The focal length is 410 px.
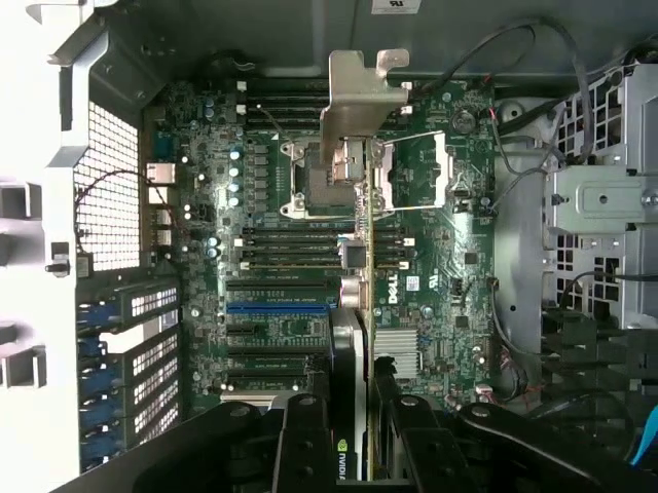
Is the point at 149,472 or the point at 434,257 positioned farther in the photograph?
the point at 434,257

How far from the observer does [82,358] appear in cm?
24.3

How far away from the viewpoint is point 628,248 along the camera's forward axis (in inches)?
11.54

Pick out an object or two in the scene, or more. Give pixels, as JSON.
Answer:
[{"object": "CPU socket", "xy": [350, 175]}, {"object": "gpu", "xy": [363, 298]}]

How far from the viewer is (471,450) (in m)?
0.097

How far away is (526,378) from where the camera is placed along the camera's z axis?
36.9 centimetres

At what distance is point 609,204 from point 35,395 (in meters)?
0.525

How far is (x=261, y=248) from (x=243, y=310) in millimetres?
59

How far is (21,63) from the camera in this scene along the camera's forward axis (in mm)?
381

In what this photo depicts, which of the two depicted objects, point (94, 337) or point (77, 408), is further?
point (94, 337)

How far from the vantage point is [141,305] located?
0.937 feet

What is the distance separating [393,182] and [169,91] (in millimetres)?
218

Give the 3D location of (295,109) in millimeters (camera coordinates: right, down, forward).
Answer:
(-29, -128, 363)

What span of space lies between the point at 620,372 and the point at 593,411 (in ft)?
0.114

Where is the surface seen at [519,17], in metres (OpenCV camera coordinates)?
(0.130, -0.158, 0.270)

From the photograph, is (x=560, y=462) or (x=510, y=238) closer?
(x=560, y=462)

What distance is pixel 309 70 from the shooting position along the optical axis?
355mm

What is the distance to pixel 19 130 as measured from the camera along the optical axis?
383 mm
